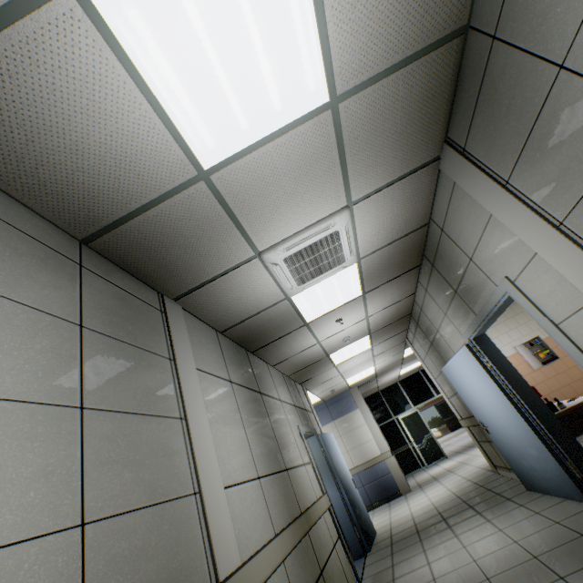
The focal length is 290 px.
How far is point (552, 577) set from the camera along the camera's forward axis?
2445 mm

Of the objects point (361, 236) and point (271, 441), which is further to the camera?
point (271, 441)

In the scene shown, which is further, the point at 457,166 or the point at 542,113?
the point at 457,166

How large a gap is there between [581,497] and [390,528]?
3846mm

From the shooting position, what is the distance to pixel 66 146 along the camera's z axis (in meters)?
1.57

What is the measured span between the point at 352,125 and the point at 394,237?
5.71ft

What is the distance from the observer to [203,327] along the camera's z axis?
11.1 ft

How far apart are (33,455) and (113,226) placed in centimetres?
145

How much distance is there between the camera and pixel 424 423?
11984mm

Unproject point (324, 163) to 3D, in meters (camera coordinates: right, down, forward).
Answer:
(0.26, -1.02, 2.31)

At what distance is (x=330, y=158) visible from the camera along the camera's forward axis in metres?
2.30

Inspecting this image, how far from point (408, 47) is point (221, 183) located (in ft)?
4.89

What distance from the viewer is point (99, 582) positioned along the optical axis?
3.75ft

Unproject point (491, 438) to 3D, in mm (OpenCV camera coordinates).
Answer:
(3264, 2401, 4758)

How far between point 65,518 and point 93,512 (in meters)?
0.13

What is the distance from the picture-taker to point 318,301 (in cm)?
411

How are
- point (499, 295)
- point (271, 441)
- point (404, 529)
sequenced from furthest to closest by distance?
point (404, 529) > point (271, 441) > point (499, 295)

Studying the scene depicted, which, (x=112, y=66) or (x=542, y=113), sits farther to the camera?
(x=542, y=113)

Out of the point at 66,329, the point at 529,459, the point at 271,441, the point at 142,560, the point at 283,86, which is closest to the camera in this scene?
the point at 142,560

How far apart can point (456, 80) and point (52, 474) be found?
11.1ft

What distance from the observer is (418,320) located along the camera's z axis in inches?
237

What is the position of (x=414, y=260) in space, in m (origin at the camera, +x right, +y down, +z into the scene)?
(1.79, -0.46, 4.27)

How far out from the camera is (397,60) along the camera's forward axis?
6.23 ft
